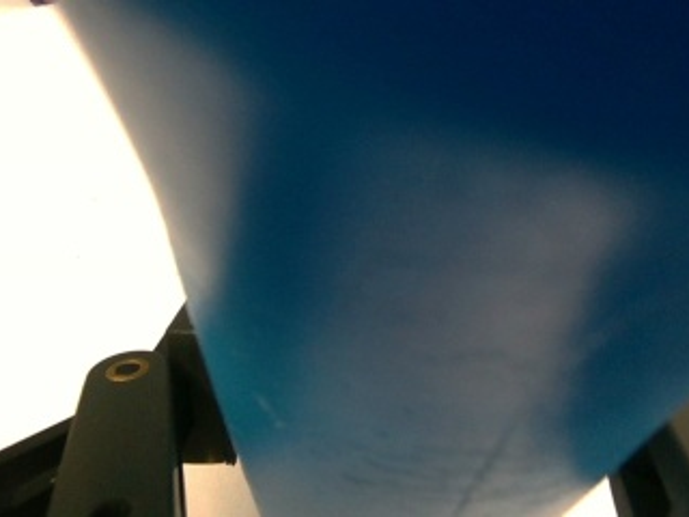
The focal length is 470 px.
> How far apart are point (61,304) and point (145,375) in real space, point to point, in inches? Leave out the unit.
5.3
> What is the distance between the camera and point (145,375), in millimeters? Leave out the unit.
71
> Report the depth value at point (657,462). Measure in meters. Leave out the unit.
0.064
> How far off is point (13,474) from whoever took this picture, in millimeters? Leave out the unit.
65
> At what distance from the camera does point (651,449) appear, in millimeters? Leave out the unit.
65
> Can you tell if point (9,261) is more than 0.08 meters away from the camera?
Yes
